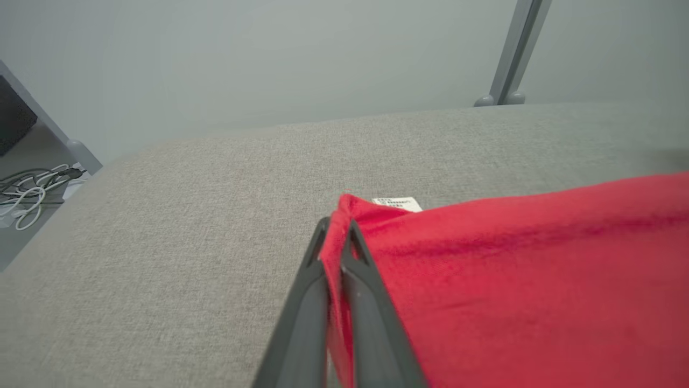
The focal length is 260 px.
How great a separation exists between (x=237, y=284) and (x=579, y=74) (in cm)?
74.9

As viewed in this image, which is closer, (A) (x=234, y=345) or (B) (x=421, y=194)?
(A) (x=234, y=345)

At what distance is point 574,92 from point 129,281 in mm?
819

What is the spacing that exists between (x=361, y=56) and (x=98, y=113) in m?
0.589

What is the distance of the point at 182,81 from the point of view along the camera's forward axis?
1.696 ft

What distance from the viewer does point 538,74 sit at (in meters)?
0.537

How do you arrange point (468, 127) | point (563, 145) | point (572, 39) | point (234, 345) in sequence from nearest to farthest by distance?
point (234, 345) < point (563, 145) < point (468, 127) < point (572, 39)

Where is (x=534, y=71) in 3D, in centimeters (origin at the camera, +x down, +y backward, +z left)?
(-27.7, -53.4, -39.7)

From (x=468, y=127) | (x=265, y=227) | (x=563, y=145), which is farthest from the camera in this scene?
(x=468, y=127)

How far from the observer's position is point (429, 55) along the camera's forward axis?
0.497m

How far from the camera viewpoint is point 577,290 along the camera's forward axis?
132 mm

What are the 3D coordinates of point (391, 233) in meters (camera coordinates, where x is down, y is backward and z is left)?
(0.017, -0.158, -0.028)

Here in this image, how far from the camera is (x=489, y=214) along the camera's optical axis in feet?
0.534

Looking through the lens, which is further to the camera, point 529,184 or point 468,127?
point 468,127

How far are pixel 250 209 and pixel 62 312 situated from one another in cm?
14.3

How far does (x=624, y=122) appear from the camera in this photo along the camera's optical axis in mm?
257

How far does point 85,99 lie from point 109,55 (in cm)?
13.9

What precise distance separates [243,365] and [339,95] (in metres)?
0.518

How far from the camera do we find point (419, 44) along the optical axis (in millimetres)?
483

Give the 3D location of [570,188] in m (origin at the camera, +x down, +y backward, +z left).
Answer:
(-0.012, -0.184, -0.163)

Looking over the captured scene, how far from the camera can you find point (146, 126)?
588mm

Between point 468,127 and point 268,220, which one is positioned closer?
point 268,220

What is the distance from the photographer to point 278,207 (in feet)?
0.689
